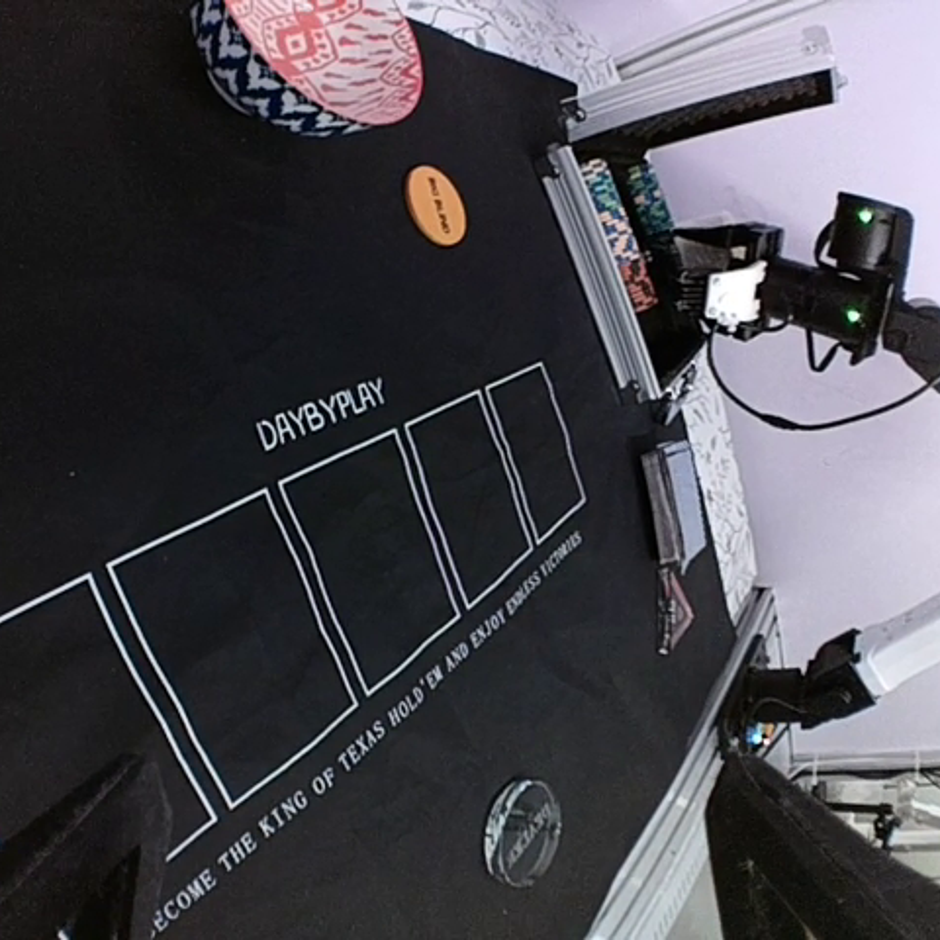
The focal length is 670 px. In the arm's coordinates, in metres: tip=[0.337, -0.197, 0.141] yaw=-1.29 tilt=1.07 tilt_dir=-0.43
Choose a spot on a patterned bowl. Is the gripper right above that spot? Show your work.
Patterned bowl: pixel (312, 67)
Spot straight below the gripper: (103, 710)
Offset right in the image ≈ 0.048 m
Offset up in the image ≈ 0.286 m
Image right, in the arm's axes = (cos(yaw), sin(yaw)) = (cos(-1.29), sin(-1.29)) = (0.277, -0.961)
Image up, in the arm's axes = (-sin(yaw), cos(yaw)) = (0.961, 0.277)
Move = offset right × image right + offset up × image up = 0.048 × (0.277, -0.961) + 0.286 × (0.961, 0.277) = (0.288, 0.033) m
New position = tip + move = (0.337, -0.197) + (0.288, 0.033) = (0.625, -0.164) m
Length of the move = √(0.288² + 0.033²) = 0.290 m
Lined up (within 0.02 m)? 0.290 ≥ 0.02, so no
